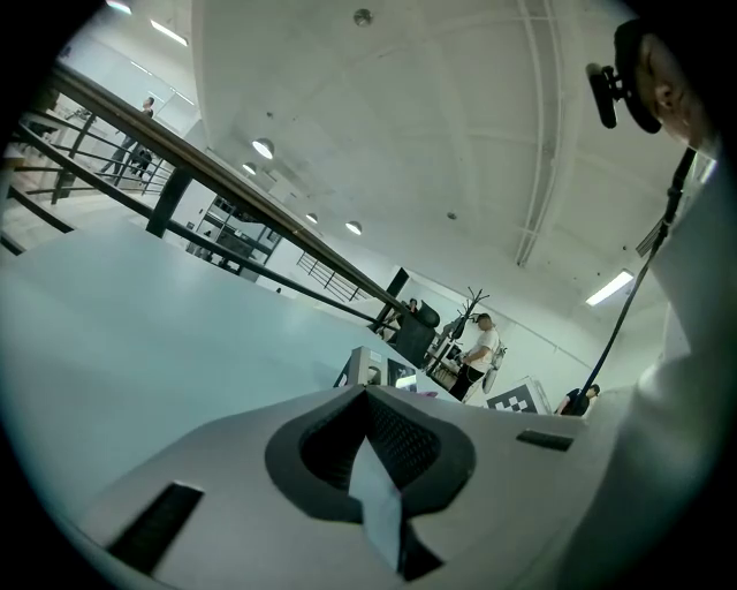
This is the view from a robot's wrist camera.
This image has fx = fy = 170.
Estimate the camera's range to the surface at (x=499, y=209). about 259 cm
does the surface at (x=430, y=262) exceed 210 cm in distance from the camera
True or false? true
What's the camera's distance to the surface at (x=346, y=194)? about 490 cm
The surface at (x=336, y=220) farther than the surface at (x=446, y=142) by? about 420 cm
Checking: how far is the surface at (x=346, y=148) from my camera right now? about 318 cm
Is the surface at (x=491, y=204) less than 100 cm from the camera? True or false? false
